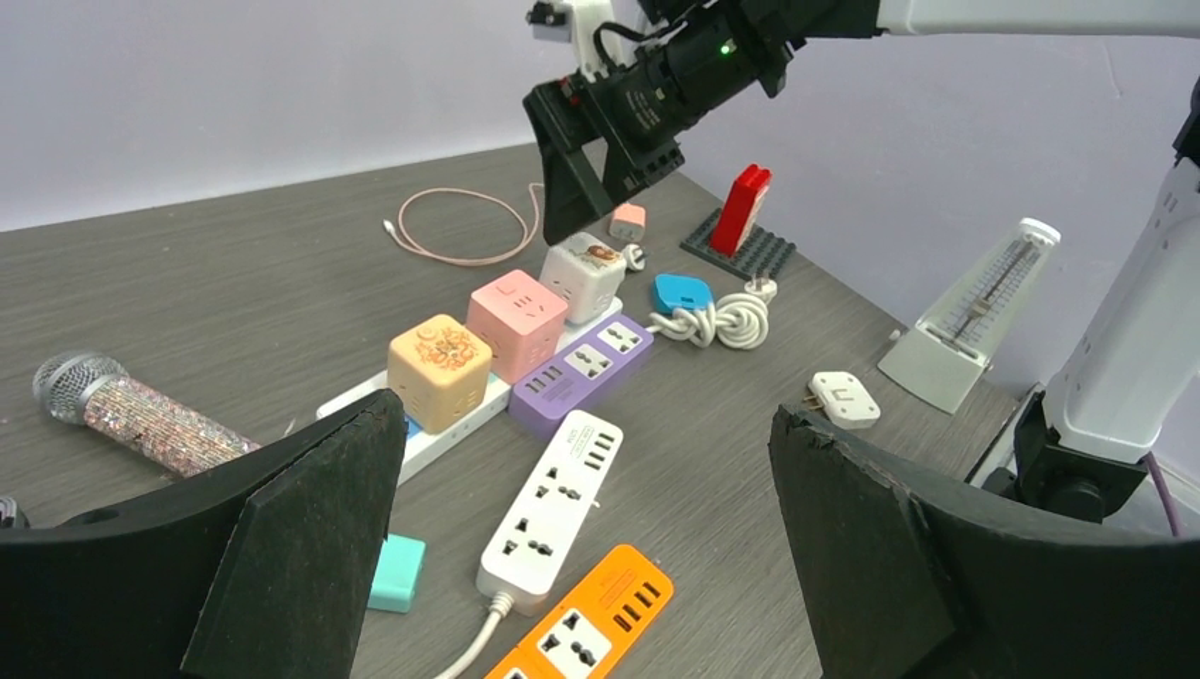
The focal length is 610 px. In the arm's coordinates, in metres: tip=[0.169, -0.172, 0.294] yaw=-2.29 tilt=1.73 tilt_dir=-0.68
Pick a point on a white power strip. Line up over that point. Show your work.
White power strip: pixel (531, 543)
Where the gripper would land: below the picture
Error right in the picture ≈ 0.016 m
Error up in the picture ≈ 0.119 m
Picture right, in the arm's axes = (cos(yaw), sin(yaw)) = (cos(-2.29), sin(-2.29)) = (-0.659, -0.752)
Picture up, in the arm's axes = (-sin(yaw), cos(yaw)) = (0.752, -0.659)
Move = error right × picture right + error up × picture up = 0.016 × (-0.659, -0.752) + 0.119 × (0.752, -0.659) = (0.079, -0.090) m
Goal = tip + move = (0.169, -0.172) + (0.079, -0.090) = (0.248, -0.262) m
Distance to move = √(0.079² + (-0.090)²) = 0.120 m
Lined up before the move (within 0.02 m)? 0.120 ≥ 0.02, so no
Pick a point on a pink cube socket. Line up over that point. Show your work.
Pink cube socket: pixel (514, 311)
Where the gripper would land: below the picture
Error right in the picture ≈ -0.021 m
Error up in the picture ≈ 0.278 m
Picture right, in the arm's axes = (cos(yaw), sin(yaw)) = (cos(-2.29), sin(-2.29)) = (-0.659, -0.752)
Picture up, in the arm's axes = (-sin(yaw), cos(yaw)) = (0.752, -0.659)
Move = error right × picture right + error up × picture up = -0.021 × (-0.659, -0.752) + 0.278 × (0.752, -0.659) = (0.223, -0.167) m
Goal = tip + move = (0.169, -0.172) + (0.223, -0.167) = (0.392, -0.339) m
Distance to move = √(0.223² + (-0.167)²) = 0.279 m
Lined up before the move (within 0.02 m)? 0.279 ≥ 0.02, so no
